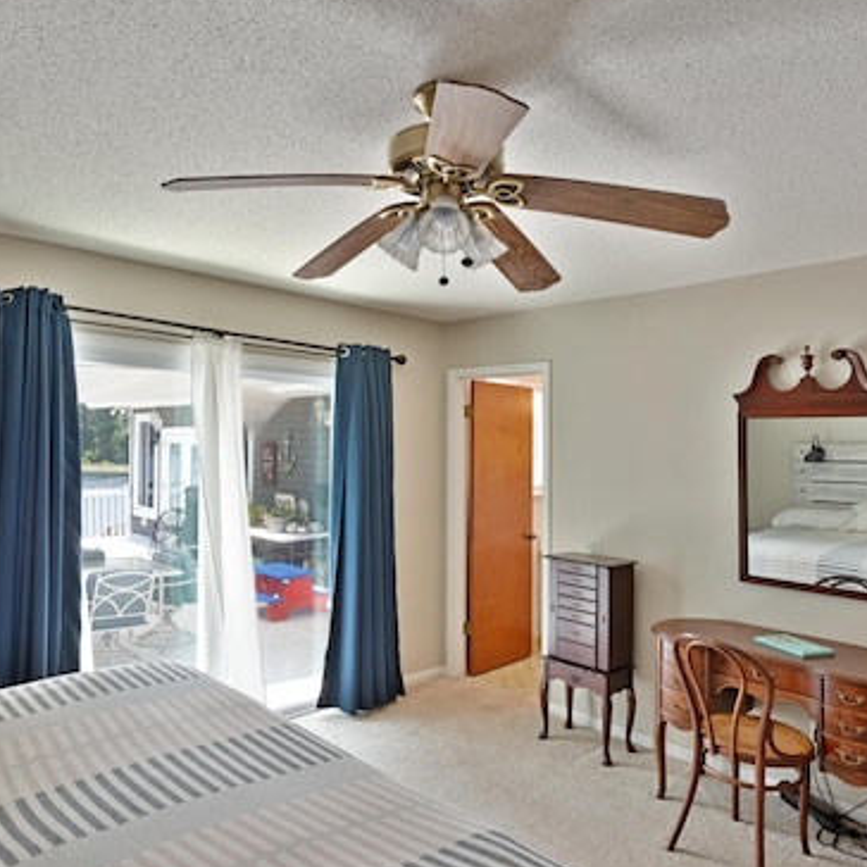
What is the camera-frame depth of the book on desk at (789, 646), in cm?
291.8
